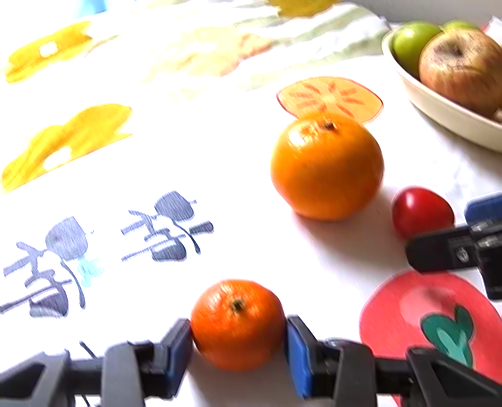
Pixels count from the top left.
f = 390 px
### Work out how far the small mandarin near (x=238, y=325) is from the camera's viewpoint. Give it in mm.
The small mandarin near (x=238, y=325) sits about 131 millimeters away.

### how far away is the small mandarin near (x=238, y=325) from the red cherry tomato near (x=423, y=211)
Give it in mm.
It comes to 112 millimeters.

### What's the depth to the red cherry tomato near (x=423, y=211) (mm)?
It's 182 millimeters away.

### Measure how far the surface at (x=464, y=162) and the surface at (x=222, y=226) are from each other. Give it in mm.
Roughly 174 millimeters.

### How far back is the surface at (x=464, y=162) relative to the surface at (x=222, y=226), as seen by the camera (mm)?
Roughly 32 millimeters.

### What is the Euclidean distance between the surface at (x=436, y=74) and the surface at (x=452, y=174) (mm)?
That's roughly 71 millimeters.

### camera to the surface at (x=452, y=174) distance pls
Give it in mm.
The depth is 233 millimeters.

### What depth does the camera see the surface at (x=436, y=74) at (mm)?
Depth: 236 millimeters.

